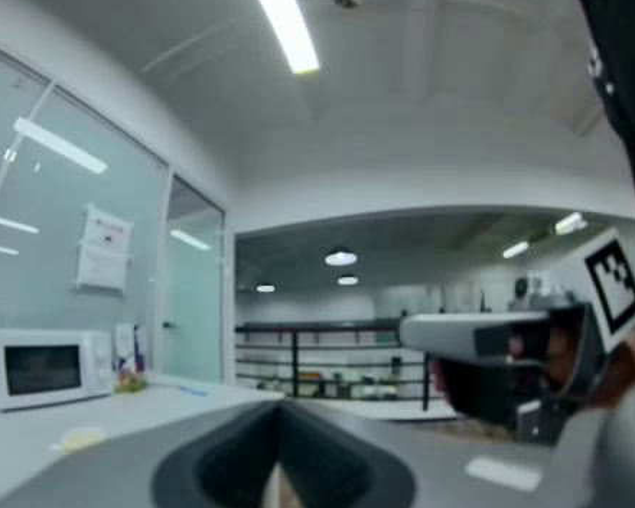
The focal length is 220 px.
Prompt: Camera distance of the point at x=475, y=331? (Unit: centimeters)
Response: 11.6cm

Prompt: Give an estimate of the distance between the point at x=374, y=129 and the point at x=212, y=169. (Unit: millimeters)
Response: 1946mm

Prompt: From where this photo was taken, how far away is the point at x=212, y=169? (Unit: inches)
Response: 87.4in

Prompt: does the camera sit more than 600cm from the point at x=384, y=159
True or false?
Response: false

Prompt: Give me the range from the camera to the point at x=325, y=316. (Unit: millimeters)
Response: 5914mm

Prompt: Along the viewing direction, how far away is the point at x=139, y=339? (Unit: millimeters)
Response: 864mm

